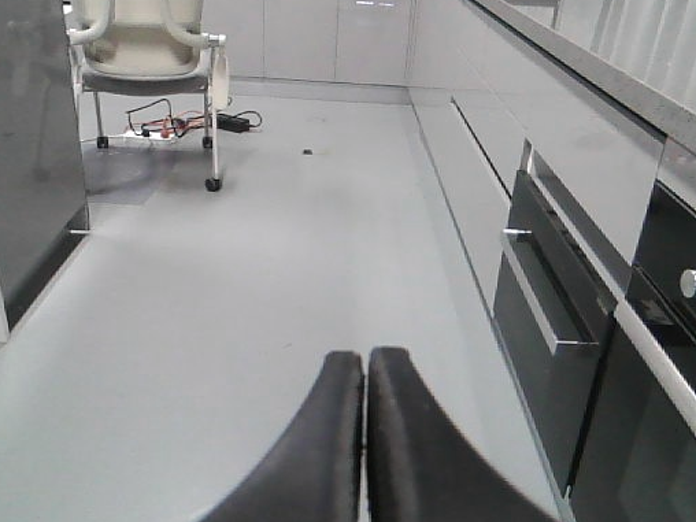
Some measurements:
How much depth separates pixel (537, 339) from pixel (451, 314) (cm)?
57
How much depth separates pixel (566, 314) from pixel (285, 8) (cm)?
252
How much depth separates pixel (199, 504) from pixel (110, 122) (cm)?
195
